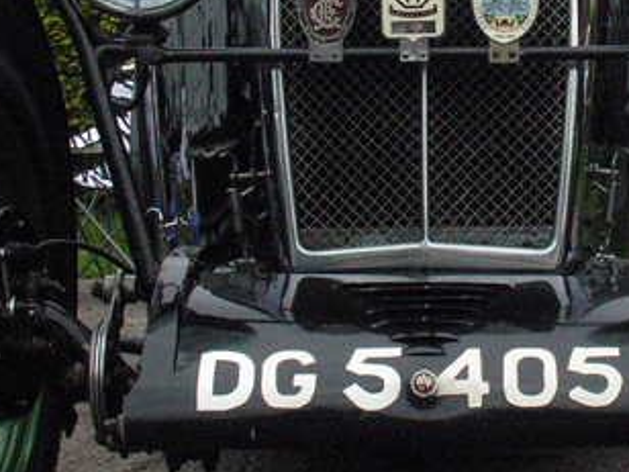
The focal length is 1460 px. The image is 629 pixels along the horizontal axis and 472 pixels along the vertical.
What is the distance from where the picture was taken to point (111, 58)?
2.87 m

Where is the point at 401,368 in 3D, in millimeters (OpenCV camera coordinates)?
(138, 211, 2318)

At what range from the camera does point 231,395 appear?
7.68 feet

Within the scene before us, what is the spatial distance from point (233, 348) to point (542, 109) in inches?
34.2

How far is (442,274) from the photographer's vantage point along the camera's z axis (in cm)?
273

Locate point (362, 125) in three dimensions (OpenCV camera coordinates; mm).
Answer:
(96, -220, 2912)

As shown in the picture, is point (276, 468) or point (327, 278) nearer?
point (327, 278)

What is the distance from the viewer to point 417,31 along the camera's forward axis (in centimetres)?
279

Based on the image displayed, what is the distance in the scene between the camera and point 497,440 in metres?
2.28

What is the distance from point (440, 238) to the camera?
9.38 feet

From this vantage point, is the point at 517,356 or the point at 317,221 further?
the point at 317,221

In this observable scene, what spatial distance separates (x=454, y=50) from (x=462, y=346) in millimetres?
677

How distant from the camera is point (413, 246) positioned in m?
2.84

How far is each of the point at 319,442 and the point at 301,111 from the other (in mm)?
842

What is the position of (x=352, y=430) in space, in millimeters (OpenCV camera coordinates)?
(60, 304, 2303)

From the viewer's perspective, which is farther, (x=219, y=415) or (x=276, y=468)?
(x=276, y=468)

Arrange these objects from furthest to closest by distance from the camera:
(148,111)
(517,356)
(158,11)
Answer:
(148,111), (158,11), (517,356)

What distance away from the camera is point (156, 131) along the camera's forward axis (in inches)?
136

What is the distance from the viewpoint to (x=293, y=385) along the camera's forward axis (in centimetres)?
234

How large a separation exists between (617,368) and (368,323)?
43 centimetres

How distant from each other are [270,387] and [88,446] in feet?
5.89

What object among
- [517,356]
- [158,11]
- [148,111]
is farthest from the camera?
[148,111]

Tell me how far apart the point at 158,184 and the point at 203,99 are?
260mm
